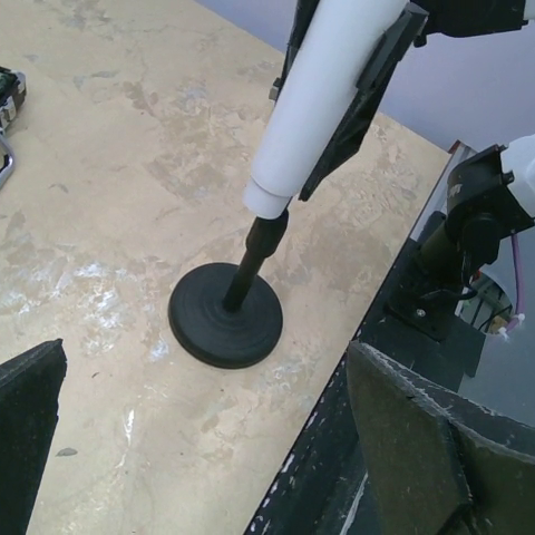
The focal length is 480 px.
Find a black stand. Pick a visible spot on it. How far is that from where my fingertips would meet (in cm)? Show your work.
Where the fingertips would meet: pixel (205, 350), depth ≈ 14.8 cm
Black stand: pixel (225, 311), depth ≈ 44.7 cm
Ahead = object depth - fingertip depth = 44.7 - 14.8 = 29.9 cm
Right of the fingertips ≈ 0.3 cm
Down from the fingertips ≈ 1.3 cm
Distance = sqrt(ahead^2 + right^2 + down^2) = sqrt(29.9^2 + 0.3^2 + 1.3^2) = 29.9 cm
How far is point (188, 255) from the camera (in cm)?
49.3
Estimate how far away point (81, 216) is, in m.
0.48
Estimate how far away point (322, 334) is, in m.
0.48
